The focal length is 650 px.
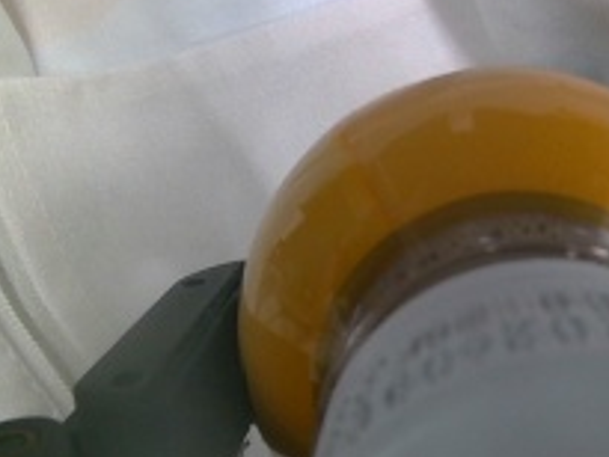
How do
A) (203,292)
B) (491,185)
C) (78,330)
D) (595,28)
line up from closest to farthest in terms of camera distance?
(491,185) < (203,292) < (595,28) < (78,330)

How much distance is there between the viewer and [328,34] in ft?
0.617

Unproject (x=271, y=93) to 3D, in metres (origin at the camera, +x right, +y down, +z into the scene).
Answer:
(-0.008, -0.039, 0.193)

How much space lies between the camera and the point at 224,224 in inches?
7.80

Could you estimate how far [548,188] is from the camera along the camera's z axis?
68mm

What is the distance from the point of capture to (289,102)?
0.193m

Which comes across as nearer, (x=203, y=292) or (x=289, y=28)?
(x=203, y=292)

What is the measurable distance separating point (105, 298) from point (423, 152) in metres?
0.121

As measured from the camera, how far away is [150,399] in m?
0.072

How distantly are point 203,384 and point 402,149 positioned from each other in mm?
36

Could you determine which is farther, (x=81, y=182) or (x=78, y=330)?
(x=81, y=182)

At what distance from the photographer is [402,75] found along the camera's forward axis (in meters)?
0.185

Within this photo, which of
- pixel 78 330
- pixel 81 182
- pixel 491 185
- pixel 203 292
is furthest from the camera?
pixel 81 182

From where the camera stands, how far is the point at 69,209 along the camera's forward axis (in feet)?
0.580

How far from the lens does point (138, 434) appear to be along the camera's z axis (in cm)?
7.1

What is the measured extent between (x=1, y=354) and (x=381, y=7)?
12.8cm

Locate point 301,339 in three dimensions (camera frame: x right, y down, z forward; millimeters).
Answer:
(0, 13, 76)

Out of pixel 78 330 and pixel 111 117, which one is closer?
pixel 78 330

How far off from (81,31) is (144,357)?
0.148 m

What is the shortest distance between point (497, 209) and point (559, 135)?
0.011 m

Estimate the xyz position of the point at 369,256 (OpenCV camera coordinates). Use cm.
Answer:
(0.7, 0.3, 7.2)

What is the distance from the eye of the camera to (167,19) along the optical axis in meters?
0.197

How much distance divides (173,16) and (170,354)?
0.142 metres
